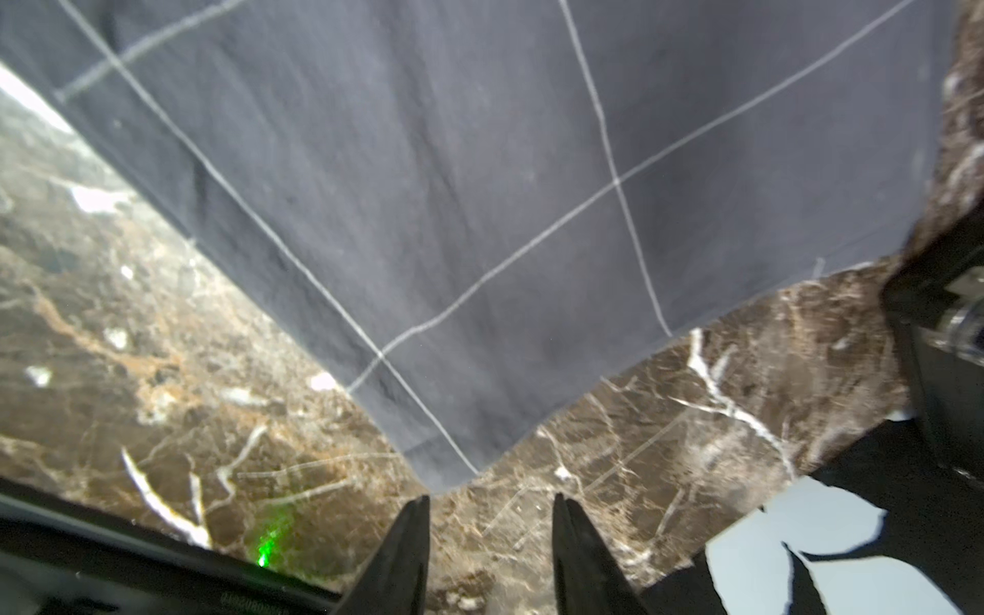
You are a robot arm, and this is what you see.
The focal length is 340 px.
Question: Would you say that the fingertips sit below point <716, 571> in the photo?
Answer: no

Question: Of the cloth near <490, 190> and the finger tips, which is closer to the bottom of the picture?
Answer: the finger tips

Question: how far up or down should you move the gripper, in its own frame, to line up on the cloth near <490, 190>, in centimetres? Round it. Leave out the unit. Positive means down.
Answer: -7

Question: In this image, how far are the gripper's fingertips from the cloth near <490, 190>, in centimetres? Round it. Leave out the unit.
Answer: 9

